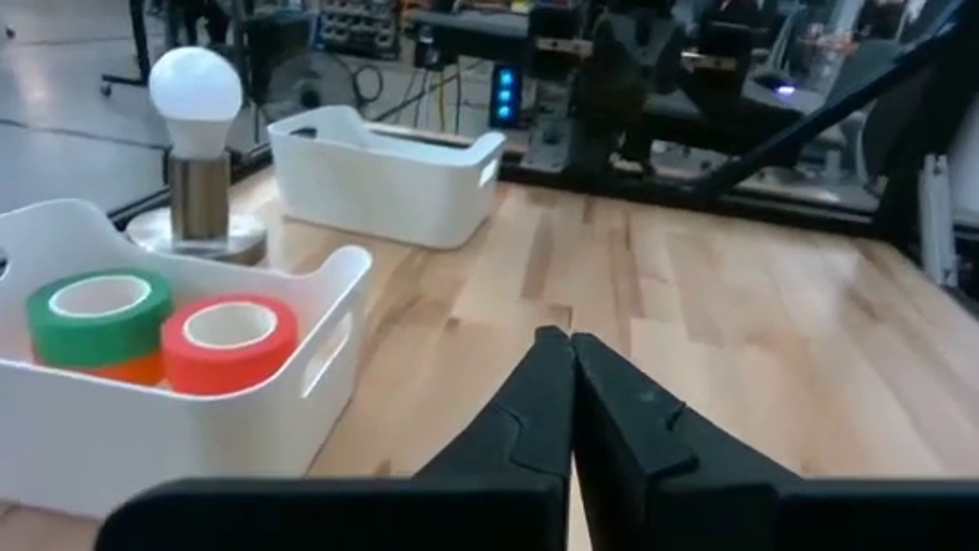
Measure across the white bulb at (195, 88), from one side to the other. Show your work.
Physical size: about 5.1 cm
Edges: (195, 47), (195, 120)
Size in pixels = 120 - 47 = 73 px
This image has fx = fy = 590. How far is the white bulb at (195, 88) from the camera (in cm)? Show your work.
Depth = focal length * physical size / size in pixels = 590 * 5.1 / 73 = 41.2 cm
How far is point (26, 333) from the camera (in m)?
0.31
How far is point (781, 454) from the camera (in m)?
0.33
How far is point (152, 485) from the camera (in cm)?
22.5
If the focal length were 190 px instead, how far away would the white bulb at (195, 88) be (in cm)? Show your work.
Depth = focal length * physical size / size in pixels = 190 * 5.1 / 73 = 13.3 cm
